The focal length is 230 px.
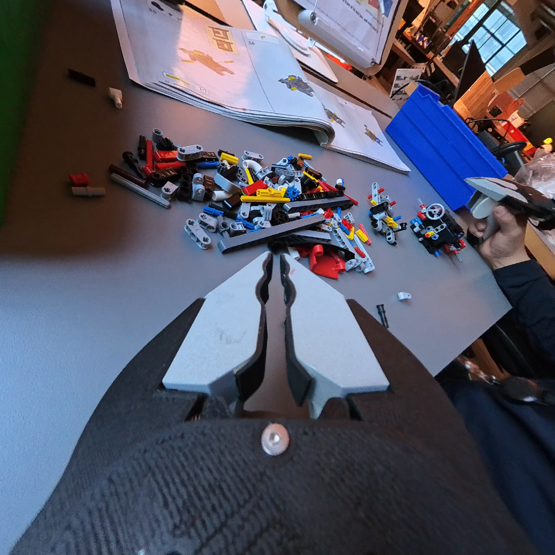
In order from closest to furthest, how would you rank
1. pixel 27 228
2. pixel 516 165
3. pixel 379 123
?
pixel 27 228 → pixel 379 123 → pixel 516 165

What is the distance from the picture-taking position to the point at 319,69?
1.755 ft

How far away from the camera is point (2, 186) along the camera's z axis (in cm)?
11.7

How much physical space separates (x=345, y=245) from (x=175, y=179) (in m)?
0.18

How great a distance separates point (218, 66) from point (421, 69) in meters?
3.61

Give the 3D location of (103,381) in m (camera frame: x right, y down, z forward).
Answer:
(-0.084, 0.050, 0.112)

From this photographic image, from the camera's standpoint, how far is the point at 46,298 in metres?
0.12

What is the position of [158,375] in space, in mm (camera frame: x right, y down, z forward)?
(-34, 28, 67)

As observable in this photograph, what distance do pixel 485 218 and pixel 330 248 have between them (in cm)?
44.6

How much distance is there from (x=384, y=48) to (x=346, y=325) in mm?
710

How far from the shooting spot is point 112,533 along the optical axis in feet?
0.13

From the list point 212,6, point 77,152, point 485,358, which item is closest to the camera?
point 77,152

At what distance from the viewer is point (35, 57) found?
0.540 ft

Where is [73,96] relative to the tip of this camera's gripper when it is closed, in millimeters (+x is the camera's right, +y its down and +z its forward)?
(-153, -121, 23)

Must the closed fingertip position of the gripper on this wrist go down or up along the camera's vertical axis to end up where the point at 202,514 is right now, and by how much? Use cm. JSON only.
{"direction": "down", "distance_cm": 5.6}

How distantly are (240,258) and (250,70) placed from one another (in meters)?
0.31

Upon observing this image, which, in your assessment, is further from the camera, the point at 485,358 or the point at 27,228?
the point at 485,358

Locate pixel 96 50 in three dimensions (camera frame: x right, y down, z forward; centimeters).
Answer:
(-16.3, -20.5, 21.0)

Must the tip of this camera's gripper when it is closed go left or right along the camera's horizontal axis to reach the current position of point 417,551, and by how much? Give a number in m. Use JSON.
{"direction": "right", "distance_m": 0.023}

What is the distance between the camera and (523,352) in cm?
45.0

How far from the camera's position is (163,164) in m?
0.18

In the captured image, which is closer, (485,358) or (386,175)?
(386,175)

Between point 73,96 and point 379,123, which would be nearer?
point 73,96

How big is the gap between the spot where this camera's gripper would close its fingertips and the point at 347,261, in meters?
0.13

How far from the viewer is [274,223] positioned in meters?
0.22

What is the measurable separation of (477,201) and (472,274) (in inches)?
5.44

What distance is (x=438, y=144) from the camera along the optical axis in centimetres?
52.5
